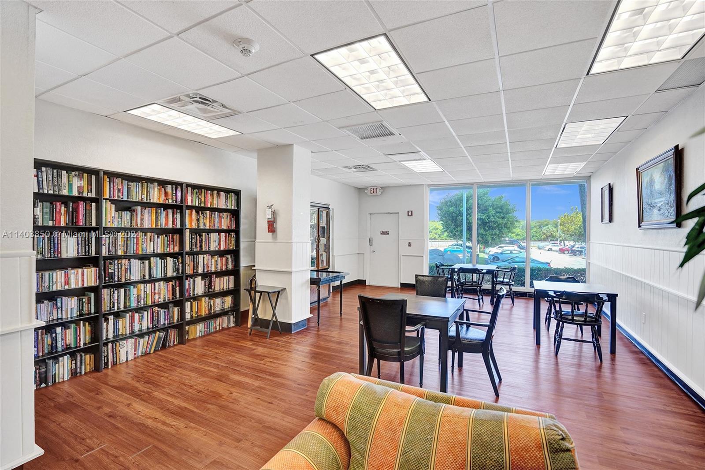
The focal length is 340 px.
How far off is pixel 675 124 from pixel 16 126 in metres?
5.59

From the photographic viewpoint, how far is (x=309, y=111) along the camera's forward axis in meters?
3.75

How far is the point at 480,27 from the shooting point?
222 cm

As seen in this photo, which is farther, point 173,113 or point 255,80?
point 173,113

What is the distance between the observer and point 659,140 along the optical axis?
12.8 ft

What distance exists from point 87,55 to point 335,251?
6550mm

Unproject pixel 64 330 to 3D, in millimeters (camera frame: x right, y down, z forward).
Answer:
(-3027, 1001, 3555)

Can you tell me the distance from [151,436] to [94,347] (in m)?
1.89

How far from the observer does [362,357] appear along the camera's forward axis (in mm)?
3369

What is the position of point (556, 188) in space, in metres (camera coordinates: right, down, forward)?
(4.92, -1.13, 8.17)

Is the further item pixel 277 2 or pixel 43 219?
pixel 43 219

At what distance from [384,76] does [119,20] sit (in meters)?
1.94

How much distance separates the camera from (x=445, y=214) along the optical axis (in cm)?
922

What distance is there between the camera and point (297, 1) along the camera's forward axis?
1.98 meters

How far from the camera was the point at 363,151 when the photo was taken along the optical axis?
5480 mm

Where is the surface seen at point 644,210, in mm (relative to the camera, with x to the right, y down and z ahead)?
(3664, -307, 4250)

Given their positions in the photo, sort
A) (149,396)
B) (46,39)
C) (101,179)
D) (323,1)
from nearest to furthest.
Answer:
(323,1)
(46,39)
(149,396)
(101,179)

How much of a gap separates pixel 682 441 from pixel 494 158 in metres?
4.44

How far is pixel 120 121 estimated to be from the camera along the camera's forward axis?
164 inches

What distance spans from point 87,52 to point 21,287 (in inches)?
69.7

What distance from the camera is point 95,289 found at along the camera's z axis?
392 cm

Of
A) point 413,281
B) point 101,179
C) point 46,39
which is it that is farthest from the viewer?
point 413,281

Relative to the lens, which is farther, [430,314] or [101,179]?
[101,179]
